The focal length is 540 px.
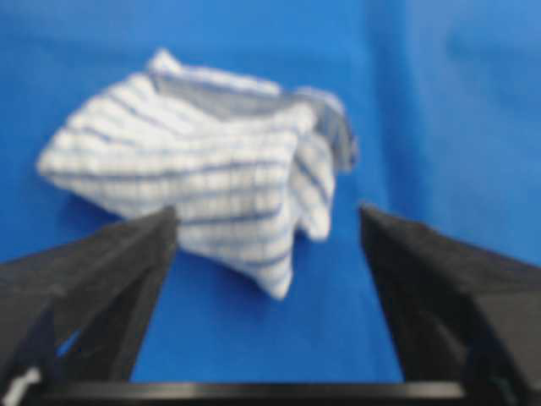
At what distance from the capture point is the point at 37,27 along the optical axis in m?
0.390

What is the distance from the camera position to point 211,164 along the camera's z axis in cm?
28.9

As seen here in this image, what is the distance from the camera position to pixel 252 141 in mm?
285

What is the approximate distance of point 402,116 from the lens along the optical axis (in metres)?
0.364

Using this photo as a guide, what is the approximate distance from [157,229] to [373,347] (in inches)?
7.43

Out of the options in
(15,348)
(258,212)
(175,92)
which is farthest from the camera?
(175,92)

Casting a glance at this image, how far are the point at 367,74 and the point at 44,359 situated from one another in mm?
332

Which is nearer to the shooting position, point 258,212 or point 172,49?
point 258,212

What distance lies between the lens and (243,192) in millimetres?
272

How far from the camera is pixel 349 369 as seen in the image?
0.289 m

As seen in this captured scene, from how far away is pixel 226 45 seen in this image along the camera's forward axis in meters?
0.388

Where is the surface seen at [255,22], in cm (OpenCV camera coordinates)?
(-0.4, -13.2, 40.1)

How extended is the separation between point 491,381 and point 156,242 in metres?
0.090

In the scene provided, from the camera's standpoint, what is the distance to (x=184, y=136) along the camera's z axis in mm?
317

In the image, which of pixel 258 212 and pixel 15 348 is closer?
pixel 15 348

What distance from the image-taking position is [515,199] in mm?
338

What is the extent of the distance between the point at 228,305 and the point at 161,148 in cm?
9.7

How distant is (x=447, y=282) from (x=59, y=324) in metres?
0.070

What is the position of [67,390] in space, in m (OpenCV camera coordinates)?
(-0.035, 0.035, 0.097)

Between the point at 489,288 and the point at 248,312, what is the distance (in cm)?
21.6

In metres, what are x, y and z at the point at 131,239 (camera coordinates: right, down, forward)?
(-0.031, 0.010, 0.128)

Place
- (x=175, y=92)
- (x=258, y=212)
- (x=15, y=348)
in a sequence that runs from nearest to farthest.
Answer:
(x=15, y=348) < (x=258, y=212) < (x=175, y=92)

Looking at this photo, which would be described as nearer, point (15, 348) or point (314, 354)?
point (15, 348)
